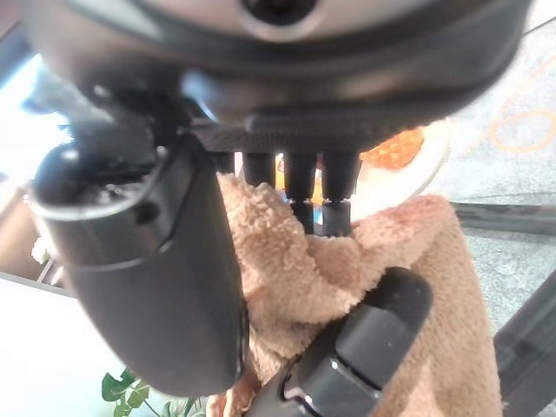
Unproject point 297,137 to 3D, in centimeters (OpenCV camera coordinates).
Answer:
(0.5, -2.1, 6.9)

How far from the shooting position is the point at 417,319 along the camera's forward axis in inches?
2.64

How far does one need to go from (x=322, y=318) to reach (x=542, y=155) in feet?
2.245

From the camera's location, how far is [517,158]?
540 mm

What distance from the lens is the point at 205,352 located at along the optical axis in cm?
6.7

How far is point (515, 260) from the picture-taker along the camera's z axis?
46.5cm

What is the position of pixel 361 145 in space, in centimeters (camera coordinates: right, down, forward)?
(2.3, -1.9, 7.0)

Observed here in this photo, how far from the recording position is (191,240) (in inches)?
2.15

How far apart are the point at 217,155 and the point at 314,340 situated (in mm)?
82

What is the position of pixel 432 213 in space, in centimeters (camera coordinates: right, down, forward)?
(5.0, -0.1, 8.4)

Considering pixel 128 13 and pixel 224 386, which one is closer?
pixel 128 13

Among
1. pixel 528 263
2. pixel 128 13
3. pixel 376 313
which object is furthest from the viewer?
pixel 528 263

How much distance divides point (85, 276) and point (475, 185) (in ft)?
2.350

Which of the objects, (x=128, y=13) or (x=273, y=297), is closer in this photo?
(x=128, y=13)

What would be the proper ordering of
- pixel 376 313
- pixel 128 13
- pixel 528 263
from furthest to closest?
pixel 528 263, pixel 376 313, pixel 128 13

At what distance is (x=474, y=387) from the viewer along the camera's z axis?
0.091 meters

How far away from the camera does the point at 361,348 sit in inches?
2.57

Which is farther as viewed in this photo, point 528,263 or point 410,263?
point 528,263

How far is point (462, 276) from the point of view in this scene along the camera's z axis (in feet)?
0.291

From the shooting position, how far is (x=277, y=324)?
7.8 centimetres

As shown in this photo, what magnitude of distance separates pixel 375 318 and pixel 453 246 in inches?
1.70

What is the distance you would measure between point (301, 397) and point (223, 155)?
94 millimetres

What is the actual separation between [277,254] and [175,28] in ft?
0.184
